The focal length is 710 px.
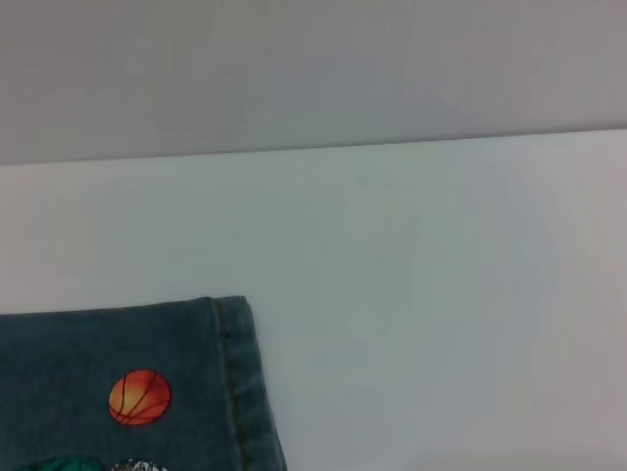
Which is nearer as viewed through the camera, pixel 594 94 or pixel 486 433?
pixel 486 433

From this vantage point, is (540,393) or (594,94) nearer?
(540,393)

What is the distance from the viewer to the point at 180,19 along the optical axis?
35.1 centimetres

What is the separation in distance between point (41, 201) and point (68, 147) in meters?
0.036

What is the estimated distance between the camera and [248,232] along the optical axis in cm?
39.6

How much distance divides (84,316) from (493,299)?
20.7 cm

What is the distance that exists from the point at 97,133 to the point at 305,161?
12.3cm

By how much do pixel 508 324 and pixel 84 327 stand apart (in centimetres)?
21.0

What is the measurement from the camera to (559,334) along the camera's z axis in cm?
35.3

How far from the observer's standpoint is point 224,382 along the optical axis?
12.99 inches

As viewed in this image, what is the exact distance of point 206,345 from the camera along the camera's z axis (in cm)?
34.3

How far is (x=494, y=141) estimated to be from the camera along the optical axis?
0.453 m

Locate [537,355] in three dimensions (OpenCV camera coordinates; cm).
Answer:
(10.8, 5.8, 34.4)

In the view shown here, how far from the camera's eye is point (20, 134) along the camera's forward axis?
1.334 ft

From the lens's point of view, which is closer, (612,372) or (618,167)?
(612,372)

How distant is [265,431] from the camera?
31.4cm

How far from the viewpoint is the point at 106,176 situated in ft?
1.396

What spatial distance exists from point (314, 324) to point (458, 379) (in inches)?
2.91

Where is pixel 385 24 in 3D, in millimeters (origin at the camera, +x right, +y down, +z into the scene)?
(37, -108, 367)

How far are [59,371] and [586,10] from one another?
31.8 cm

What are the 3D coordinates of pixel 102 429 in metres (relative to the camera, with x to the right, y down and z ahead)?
(-0.092, 0.085, 0.314)
